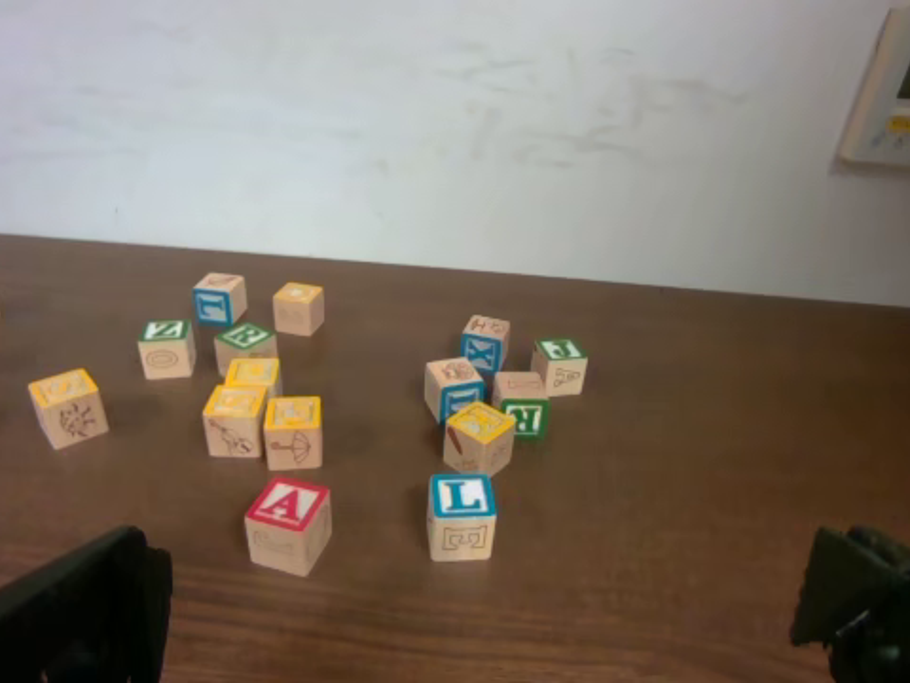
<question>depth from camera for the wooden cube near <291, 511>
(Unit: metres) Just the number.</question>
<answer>0.286</answer>
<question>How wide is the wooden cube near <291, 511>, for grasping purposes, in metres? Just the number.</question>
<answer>0.041</answer>
